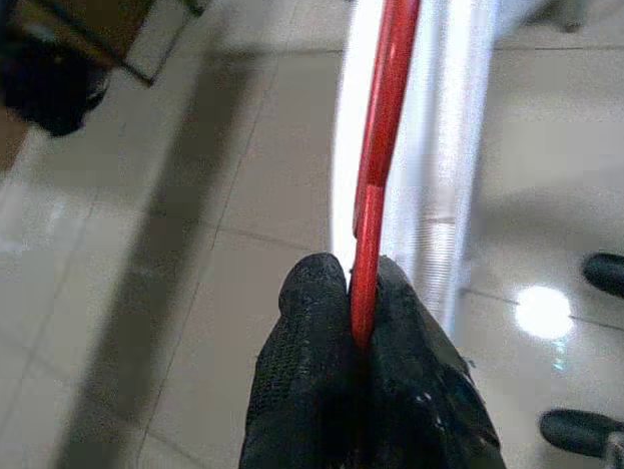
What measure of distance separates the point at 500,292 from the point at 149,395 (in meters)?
0.88

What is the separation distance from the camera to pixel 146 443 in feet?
3.28

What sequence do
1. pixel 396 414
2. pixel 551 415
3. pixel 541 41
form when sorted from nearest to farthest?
1. pixel 396 414
2. pixel 551 415
3. pixel 541 41

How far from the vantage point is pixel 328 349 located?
2.49 inches

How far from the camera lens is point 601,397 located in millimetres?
679

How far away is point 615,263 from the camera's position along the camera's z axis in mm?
703

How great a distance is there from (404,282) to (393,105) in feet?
0.10

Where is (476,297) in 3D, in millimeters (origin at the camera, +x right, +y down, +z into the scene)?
(325, 125, 797)

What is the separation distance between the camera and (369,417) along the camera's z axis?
0.199 ft

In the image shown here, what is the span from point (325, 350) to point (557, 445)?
2.662 feet

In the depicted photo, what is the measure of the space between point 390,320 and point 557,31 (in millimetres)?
1105

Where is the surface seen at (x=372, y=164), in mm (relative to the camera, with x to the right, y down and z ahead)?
(10, -11, 65)

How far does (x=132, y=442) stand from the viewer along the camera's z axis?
1.02 metres

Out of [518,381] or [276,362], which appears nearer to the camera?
[276,362]

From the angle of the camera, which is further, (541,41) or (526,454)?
(541,41)

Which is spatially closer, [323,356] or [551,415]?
[323,356]

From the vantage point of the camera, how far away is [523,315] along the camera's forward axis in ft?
2.48

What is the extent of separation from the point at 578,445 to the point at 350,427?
31.49 inches

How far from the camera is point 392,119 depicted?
0.214ft

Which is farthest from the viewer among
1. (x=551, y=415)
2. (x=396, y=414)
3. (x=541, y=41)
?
(x=541, y=41)

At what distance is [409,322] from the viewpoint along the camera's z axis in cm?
6.6

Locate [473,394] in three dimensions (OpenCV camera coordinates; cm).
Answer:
(2.4, 2.4, 6.0)
